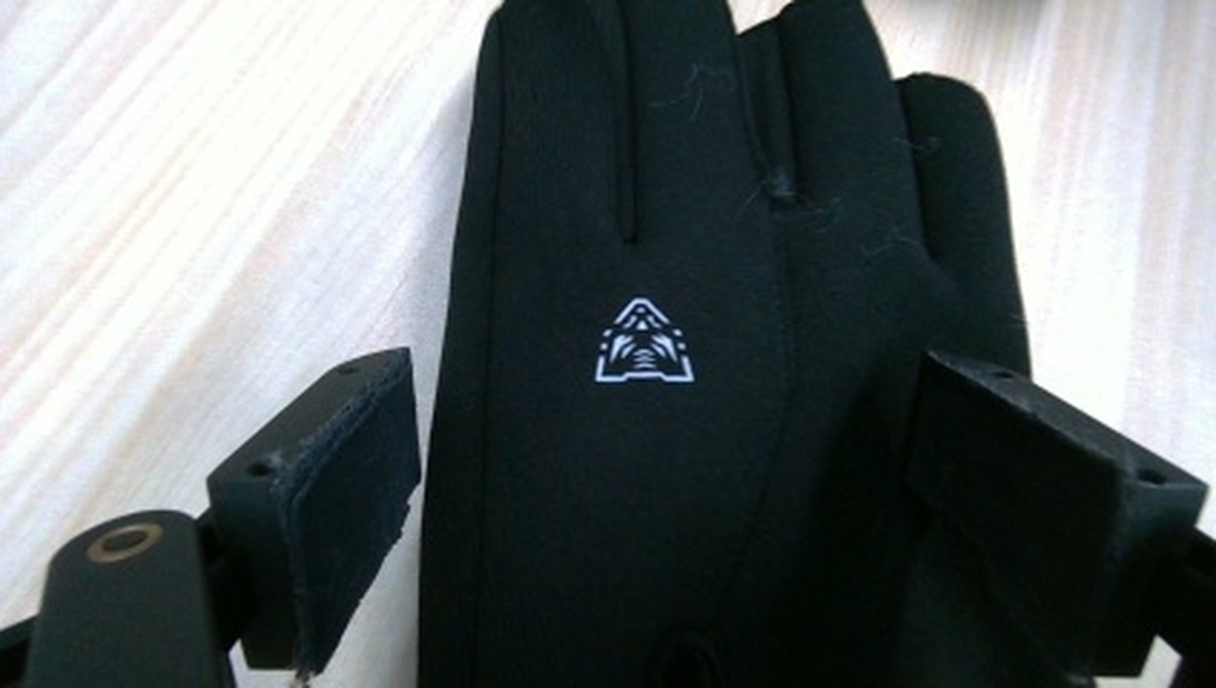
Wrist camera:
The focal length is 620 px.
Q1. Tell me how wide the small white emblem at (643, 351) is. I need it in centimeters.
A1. That'd be about 1.3 cm.

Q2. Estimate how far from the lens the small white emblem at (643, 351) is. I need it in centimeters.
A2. 10.3 cm, roughly.

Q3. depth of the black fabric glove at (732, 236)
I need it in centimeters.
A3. I'd estimate 11.5 cm.

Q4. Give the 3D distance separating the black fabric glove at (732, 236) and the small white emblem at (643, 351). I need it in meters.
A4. Somewhere around 0.030 m.

